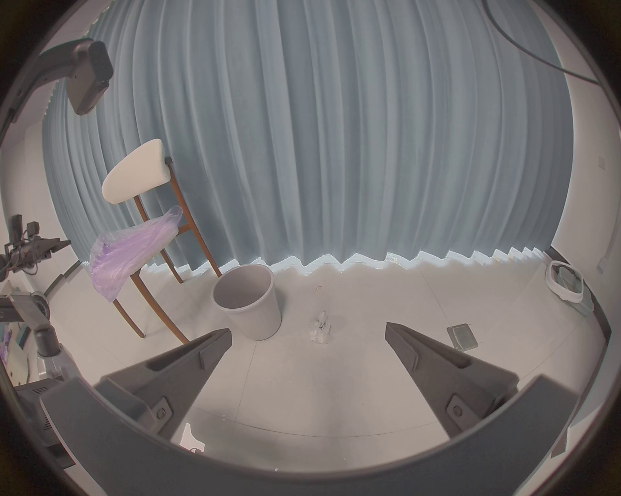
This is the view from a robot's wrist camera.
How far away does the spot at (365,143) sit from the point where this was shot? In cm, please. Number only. 58.3
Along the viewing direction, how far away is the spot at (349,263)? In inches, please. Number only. 36.5
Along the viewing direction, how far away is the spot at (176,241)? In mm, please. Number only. 879
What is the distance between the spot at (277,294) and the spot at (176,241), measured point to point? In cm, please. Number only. 74.2
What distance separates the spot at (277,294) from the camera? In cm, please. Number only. 77.0
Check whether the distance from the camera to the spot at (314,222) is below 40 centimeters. Nope
